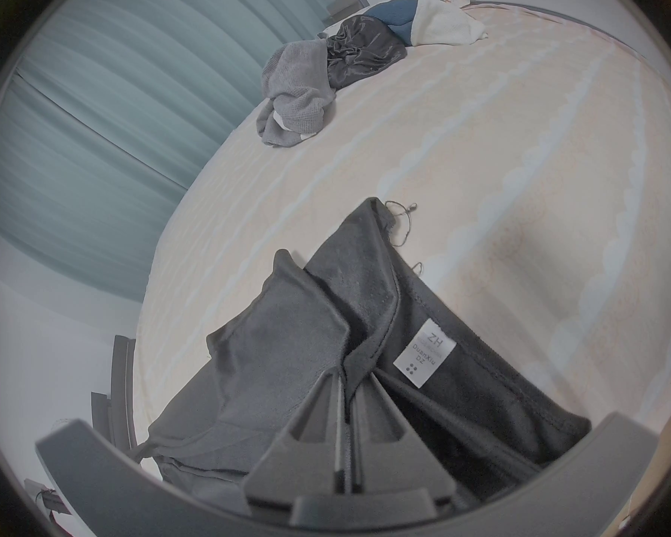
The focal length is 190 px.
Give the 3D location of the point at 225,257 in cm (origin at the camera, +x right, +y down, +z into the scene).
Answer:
(-15.5, -1.6, 25.2)

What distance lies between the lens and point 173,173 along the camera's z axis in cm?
105.1

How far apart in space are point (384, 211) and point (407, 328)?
7.6cm

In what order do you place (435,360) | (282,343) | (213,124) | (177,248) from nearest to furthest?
(435,360)
(282,343)
(177,248)
(213,124)

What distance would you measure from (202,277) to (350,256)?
285mm

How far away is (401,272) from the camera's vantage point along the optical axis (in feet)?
0.36

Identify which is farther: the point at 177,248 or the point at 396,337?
the point at 177,248

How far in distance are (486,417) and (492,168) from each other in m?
0.14

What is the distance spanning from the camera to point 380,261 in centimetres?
10.5

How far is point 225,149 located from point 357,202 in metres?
0.83

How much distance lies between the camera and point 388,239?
4.71 inches

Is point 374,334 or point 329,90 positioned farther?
point 329,90

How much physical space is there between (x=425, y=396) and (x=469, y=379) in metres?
0.02

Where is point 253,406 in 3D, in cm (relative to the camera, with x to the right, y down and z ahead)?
(-6.3, 10.4, 12.2)

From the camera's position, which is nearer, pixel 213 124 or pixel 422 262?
pixel 422 262

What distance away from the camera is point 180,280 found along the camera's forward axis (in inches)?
14.51

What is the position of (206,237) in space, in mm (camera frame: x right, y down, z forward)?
(-255, -61, 340)

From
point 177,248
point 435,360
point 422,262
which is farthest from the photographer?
point 177,248

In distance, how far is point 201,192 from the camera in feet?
1.91

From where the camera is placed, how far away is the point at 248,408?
12.3 centimetres

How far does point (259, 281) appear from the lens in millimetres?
186

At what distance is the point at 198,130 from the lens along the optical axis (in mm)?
939

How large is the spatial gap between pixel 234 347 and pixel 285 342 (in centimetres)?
6.3
